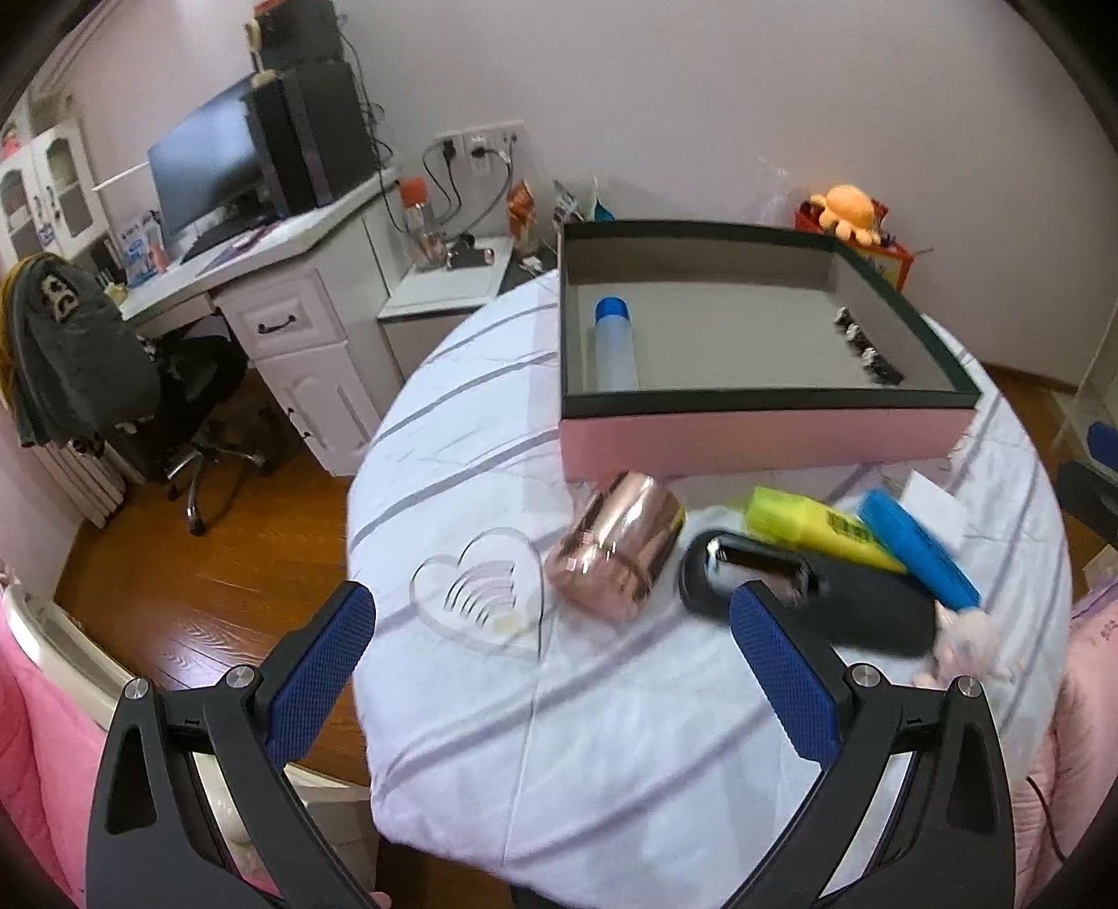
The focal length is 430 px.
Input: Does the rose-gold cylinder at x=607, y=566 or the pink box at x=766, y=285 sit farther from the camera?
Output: the pink box
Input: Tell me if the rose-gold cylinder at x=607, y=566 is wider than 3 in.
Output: nope
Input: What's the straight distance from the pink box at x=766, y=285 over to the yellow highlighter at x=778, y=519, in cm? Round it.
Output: around 26 cm
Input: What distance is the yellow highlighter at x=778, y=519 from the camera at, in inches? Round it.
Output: around 7 in
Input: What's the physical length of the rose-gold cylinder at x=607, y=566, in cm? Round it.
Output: around 6 cm
